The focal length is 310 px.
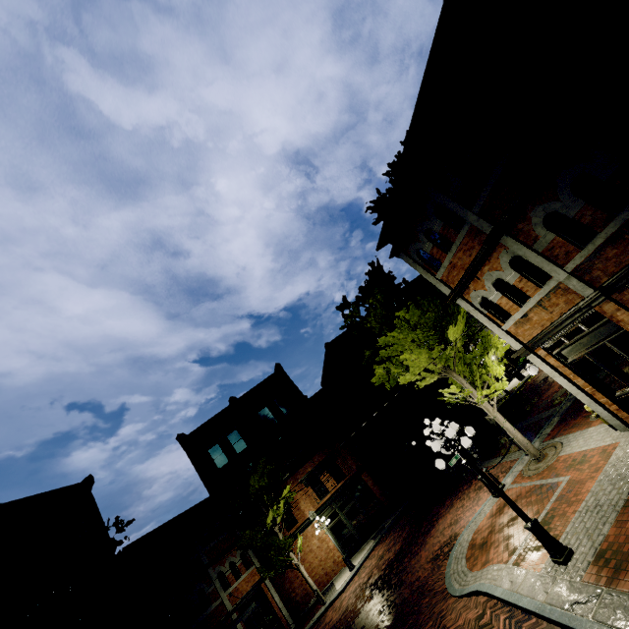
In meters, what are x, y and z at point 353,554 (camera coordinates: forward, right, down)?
(22.86, 2.82, 17.47)

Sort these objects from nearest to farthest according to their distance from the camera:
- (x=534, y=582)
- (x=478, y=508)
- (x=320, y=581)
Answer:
(x=534, y=582) < (x=478, y=508) < (x=320, y=581)

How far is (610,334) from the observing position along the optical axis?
326 inches

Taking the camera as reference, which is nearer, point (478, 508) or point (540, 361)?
point (540, 361)

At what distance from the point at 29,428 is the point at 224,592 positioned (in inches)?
3478

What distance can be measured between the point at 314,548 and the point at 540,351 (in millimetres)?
21769

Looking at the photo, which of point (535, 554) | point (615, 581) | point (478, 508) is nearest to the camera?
point (615, 581)

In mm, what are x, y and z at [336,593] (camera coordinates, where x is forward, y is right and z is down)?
(18766, 1319, 16625)

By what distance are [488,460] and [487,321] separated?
10.5m

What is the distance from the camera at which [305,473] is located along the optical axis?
25.8 meters

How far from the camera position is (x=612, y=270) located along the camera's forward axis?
734cm

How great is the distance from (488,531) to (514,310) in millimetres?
7623

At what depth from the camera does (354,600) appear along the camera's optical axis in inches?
625

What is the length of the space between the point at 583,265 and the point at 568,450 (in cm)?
688

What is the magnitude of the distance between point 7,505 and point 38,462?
84596 millimetres

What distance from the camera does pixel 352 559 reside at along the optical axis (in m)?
22.5

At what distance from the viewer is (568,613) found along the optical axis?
5.77 metres

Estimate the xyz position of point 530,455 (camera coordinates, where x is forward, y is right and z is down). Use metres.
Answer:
(11.95, 8.20, 5.36)

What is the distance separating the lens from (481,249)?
9.49m

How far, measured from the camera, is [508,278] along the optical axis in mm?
9500

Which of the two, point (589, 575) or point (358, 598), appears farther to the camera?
point (358, 598)

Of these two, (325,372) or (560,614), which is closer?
(560,614)

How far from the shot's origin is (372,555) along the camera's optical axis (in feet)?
65.0
